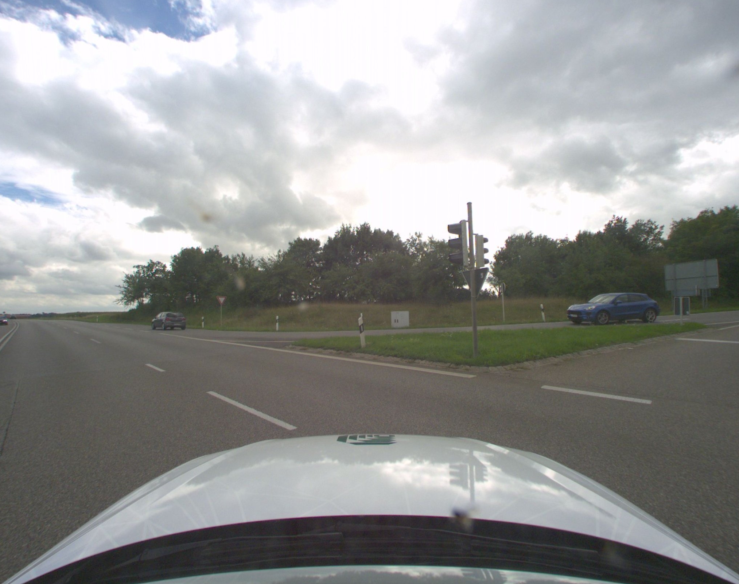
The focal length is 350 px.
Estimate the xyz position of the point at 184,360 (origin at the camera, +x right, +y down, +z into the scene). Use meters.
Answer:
(-5.51, 2.01, 10.33)

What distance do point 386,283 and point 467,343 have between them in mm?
26600

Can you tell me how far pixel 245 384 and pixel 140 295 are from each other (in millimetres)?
62528

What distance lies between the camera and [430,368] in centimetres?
795

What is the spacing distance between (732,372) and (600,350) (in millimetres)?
3207

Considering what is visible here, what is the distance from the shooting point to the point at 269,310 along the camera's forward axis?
36.1 meters

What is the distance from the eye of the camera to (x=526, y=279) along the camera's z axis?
41.6 metres

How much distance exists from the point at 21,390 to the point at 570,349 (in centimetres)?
1273

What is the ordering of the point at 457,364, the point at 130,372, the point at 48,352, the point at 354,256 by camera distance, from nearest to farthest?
the point at 457,364 < the point at 130,372 < the point at 48,352 < the point at 354,256

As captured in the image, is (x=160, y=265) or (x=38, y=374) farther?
(x=160, y=265)

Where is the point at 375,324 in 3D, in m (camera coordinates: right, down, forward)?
(0.42, 2.46, 27.07)

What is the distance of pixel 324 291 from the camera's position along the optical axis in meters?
44.1

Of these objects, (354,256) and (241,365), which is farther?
(354,256)

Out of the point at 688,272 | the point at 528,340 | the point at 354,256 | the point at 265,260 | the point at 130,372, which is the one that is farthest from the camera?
the point at 354,256

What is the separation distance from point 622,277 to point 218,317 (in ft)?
134

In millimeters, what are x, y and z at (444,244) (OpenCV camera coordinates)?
(6359, -3997, 30396)

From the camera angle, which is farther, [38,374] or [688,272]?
[688,272]

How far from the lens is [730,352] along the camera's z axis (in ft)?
29.7

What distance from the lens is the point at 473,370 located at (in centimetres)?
760

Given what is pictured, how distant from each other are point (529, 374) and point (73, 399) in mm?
8520

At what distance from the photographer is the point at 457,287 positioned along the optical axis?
31.0 meters

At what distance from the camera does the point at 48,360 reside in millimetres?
11301

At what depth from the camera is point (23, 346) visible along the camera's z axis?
16.9 m
